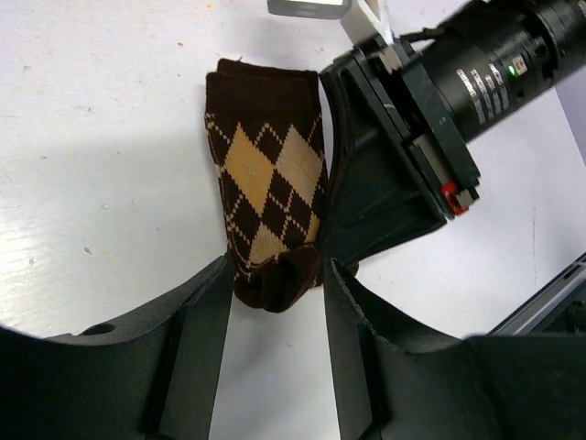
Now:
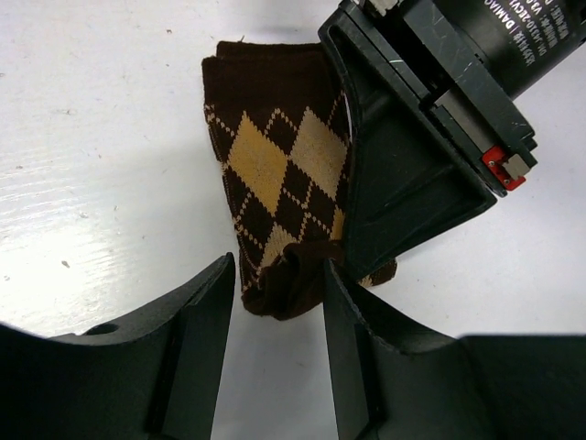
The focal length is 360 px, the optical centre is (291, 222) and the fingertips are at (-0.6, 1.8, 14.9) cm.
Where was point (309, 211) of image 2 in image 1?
[290, 214]
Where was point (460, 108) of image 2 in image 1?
[430, 149]
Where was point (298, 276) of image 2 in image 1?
[296, 281]
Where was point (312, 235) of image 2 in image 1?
[292, 235]
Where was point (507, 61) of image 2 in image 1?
[467, 119]
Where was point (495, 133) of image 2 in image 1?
[453, 172]
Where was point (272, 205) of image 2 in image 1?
[259, 207]
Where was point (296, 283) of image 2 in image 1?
[290, 284]
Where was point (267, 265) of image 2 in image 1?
[257, 261]
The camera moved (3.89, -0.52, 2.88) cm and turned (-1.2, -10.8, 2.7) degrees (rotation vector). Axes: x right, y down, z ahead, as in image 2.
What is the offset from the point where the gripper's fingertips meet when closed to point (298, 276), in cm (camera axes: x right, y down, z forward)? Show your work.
Same point in image 1: (296, 281)
Lens distortion: small
Corrected for the turn = (296, 281) rotated by (1.2, 10.8, -2.7) degrees = (367, 273)
Parallax in x = 367 − 298 = 69 px
Pixels from centre = 367 − 291 = 76 px
Depth = (focal length × move right − pixels from centre × move ahead) ÷ parallax = (360 × 3.89 − 76 × 2.88) ÷ 69 = (1400.4 − 218.88) ÷ 69 = 1181.52 ÷ 69 = 17.1 cm
Right of the camera = (x − centre x) × depth ÷ focal length = (298 − 291) × 17.1 ÷ 360 = 0.3 cm
Down from the camera = (y − centre y) × depth ÷ focal length = (276 − 222) × 17.1 ÷ 360 = 2.6 cm
Offset = (right, down, depth) − fingertips = (0.3, 2.6, 17.1) − (-0.6, 1.8, 14.9) = (0.9, 0.8, 2.2) cm
Would the fingertips close on that exact spot? no
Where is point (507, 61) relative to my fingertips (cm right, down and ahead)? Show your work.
Same point in image 1: (467, 119)
Lens distortion: small
Corrected for the turn = (467, 119) rotated by (1.2, 10.8, -2.7) degrees = (556, 87)
Parallax in x = 556 − 507 = 49 px
Pixels from centre = 556 − 291 = 265 px
Depth = (focal length × move right − pixels from centre × move ahead) ÷ parallax = (360 × 3.89 − 265 × 2.88) ÷ 49 = (1400.4 − 763.2) ÷ 49 = 637.2 ÷ 49 = 13.0 cm
Right of the camera = (x − centre x) × depth ÷ focal length = (507 − 291) × 13.0 ÷ 360 = 7.8 cm
Down from the camera = (y − centre y) × depth ÷ focal length = (61 − 222) × 13.0 ÷ 360 = -5.8 cm
Offset = (right, down, depth) − fingertips = (7.8, -5.8, 13.0) − (-0.6, 1.8, 14.9) = (8.4, -7.6, -1.9) cm
Would the fingertips close on that exact spot? no
